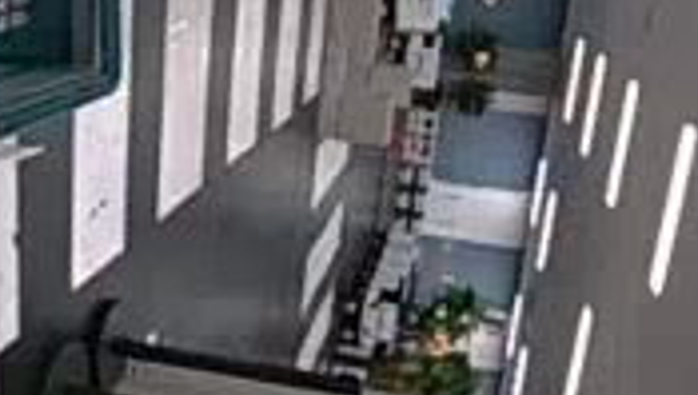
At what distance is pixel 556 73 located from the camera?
11.71m

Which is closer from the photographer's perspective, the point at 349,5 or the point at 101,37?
the point at 101,37

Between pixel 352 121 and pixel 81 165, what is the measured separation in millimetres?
4389

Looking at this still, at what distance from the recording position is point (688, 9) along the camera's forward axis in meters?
6.96

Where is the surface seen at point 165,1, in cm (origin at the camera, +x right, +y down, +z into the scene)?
(-65.3, -69.3, 302.5)

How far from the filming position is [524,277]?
1212.4cm

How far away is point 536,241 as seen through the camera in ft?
39.20

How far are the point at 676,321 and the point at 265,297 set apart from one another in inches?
107.10

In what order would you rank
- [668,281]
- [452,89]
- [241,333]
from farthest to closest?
1. [452,89]
2. [668,281]
3. [241,333]

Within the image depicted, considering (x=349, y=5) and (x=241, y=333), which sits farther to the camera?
(x=349, y=5)

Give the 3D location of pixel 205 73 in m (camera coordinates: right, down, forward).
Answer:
(-0.610, -0.522, 3.615)

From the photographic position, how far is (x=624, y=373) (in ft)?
22.93

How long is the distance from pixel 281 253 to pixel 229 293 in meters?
1.35

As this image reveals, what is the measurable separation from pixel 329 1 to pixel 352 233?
14.360 ft

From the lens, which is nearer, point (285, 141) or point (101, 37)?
point (101, 37)

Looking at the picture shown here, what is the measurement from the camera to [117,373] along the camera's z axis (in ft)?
9.92

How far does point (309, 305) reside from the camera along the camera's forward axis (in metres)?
7.59

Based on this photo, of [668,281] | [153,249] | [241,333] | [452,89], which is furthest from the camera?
[452,89]

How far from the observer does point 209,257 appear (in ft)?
13.61

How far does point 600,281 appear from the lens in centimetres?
847.6

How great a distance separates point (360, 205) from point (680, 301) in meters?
5.17

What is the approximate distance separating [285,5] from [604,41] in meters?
6.52

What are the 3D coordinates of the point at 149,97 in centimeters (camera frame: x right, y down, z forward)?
(-70.8, -35.3, 301.5)
